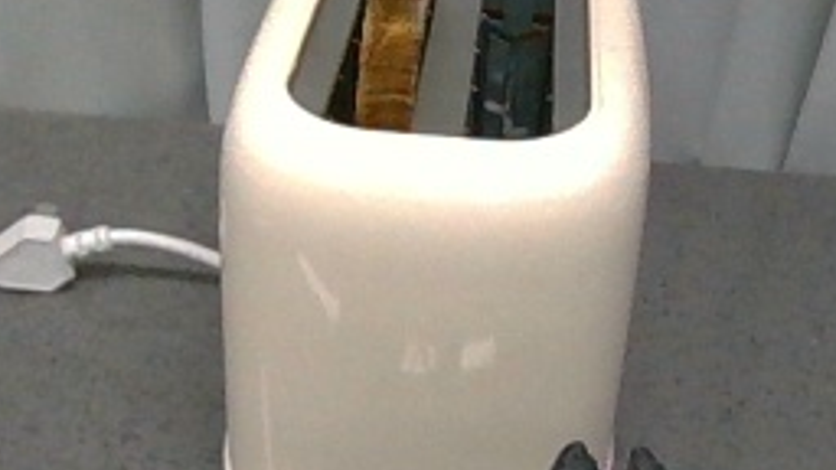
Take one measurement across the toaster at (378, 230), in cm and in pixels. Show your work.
Real span ≈ 12.1 cm
Edges: (221, 224), (638, 241)
Span in the image = √((638 − 221)² + (241 − 224)²) = 417 px
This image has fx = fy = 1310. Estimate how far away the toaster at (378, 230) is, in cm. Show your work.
Distance from the camera = focal length × real span / span in the image = 1310 × 12.1 / 417 = 38.0 cm
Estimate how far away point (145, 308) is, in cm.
55.6
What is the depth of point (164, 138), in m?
0.675
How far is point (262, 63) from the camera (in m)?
0.396
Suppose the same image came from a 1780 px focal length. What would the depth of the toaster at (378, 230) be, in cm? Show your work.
Distance from the camera = focal length × real span / span in the image = 1780 × 12.1 / 417 = 51.6 cm
